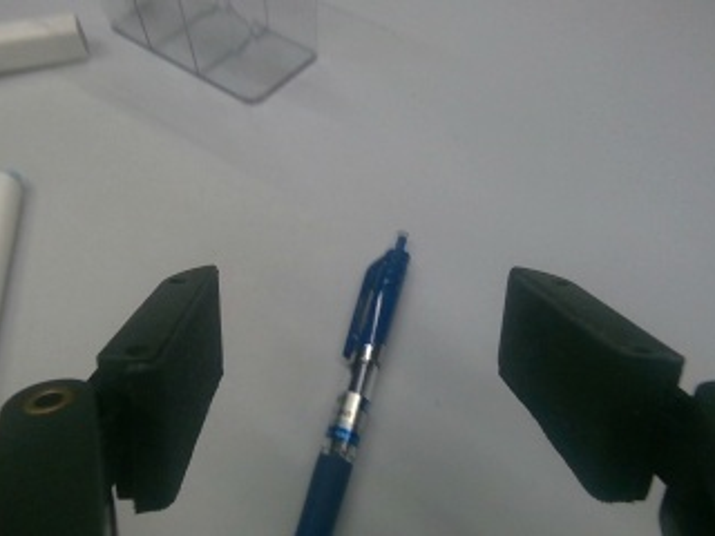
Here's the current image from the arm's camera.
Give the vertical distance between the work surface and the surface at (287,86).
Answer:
0 cm
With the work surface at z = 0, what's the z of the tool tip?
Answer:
8 cm
